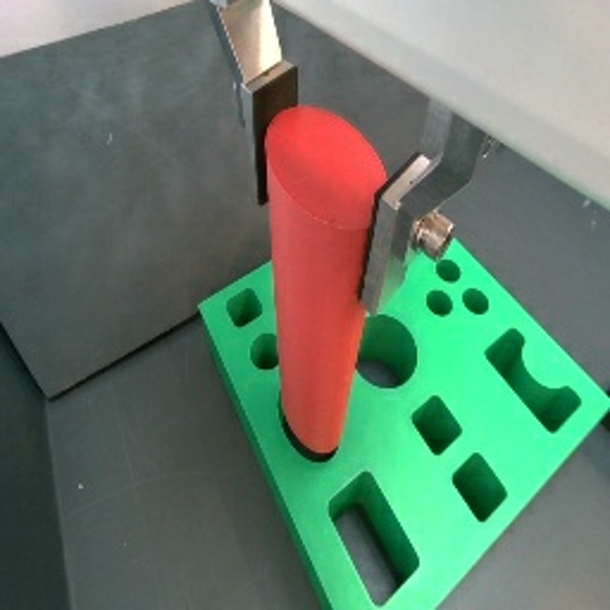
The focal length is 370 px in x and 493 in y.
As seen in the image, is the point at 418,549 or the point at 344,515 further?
the point at 344,515

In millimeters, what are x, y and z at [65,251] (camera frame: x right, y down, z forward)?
(-201, -37, 320)

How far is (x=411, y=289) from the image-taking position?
0.324 metres

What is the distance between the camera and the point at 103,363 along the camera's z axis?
0.339 meters

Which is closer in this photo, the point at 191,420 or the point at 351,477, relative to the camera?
the point at 351,477

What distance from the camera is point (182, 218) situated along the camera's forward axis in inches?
13.99

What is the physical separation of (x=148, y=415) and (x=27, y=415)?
0.093 m

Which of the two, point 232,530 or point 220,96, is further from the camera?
point 220,96

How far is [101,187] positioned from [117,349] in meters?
0.110

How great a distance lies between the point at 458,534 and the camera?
22.7 centimetres

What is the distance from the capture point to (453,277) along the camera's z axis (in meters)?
0.347

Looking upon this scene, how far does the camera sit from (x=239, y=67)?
129 millimetres

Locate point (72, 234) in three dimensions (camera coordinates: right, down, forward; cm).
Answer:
(-19.5, -4.8, 32.1)

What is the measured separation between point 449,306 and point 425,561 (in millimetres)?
162

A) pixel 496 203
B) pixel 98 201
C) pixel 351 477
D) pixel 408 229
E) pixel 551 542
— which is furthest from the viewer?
pixel 496 203

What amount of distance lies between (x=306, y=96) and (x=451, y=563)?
342mm

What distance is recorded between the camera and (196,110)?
35.2cm

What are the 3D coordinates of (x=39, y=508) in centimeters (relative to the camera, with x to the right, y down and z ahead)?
(-18.8, 11.0, 26.8)

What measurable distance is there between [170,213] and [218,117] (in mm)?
84

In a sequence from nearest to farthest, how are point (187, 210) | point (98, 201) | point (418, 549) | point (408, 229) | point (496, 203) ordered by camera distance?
point (408, 229)
point (418, 549)
point (98, 201)
point (187, 210)
point (496, 203)

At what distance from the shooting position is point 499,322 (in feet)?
1.000

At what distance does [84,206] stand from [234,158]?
13.9cm

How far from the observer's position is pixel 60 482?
295 mm
